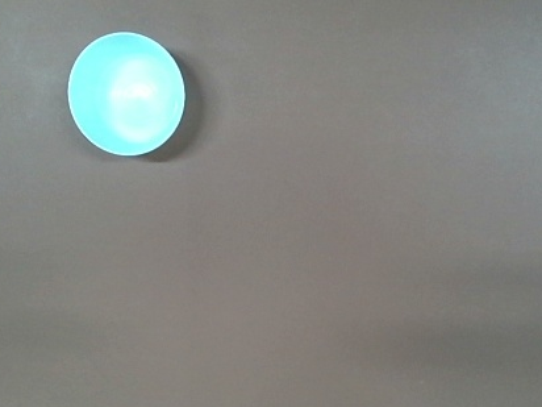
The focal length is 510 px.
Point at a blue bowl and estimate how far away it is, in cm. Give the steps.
Pixel: (125, 94)
Opposite edges: (83, 50), (170, 138)
Span in the image = √((170 - 83)² + (138 - 50)²) = 124 px
Actual span ≈ 12.4 cm
Depth = focal length · actual span / span in the image = 510 · 12.4 / 124 = 51.0 cm
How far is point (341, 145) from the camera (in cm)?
55.0
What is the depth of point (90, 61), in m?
0.522
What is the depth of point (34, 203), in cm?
58.2
